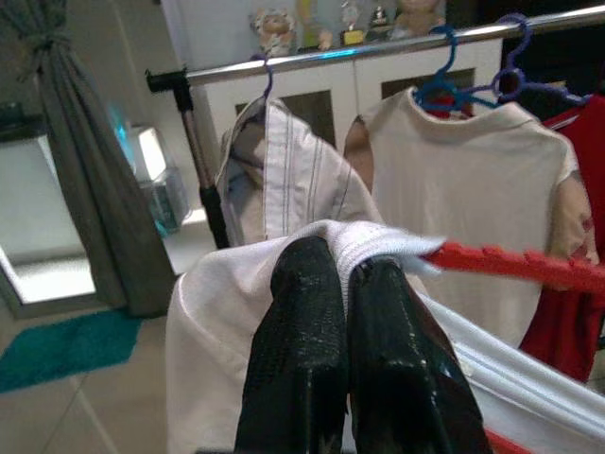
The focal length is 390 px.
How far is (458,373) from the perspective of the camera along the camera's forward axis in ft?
0.209

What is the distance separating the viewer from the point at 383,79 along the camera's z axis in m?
0.967

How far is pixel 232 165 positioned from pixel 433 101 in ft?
1.097

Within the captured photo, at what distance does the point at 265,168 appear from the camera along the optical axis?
530mm

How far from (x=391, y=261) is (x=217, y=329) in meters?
0.069

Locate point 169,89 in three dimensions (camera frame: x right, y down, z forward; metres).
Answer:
(-0.197, -0.199, 0.553)

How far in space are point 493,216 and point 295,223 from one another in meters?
0.295

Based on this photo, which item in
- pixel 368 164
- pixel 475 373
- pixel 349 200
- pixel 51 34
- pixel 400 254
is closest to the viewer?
pixel 400 254

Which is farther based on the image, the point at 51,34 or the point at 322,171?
the point at 51,34

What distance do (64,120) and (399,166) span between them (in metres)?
1.069

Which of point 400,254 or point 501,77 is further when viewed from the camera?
point 501,77

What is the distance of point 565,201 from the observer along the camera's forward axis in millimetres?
498

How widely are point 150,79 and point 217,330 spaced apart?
0.528 meters

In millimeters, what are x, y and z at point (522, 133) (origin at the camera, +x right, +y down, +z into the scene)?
(280, -124, 507)

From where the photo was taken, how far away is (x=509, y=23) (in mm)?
541

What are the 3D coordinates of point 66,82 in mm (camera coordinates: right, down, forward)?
(-707, -428, 1131)

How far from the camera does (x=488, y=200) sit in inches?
22.58

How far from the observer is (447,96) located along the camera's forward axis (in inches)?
22.93

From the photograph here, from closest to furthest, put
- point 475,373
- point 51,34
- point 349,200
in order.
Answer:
point 475,373
point 349,200
point 51,34

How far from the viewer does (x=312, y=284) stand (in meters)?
0.072

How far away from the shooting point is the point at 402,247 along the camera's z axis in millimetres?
87

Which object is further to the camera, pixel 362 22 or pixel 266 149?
pixel 362 22

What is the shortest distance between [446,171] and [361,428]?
582 mm
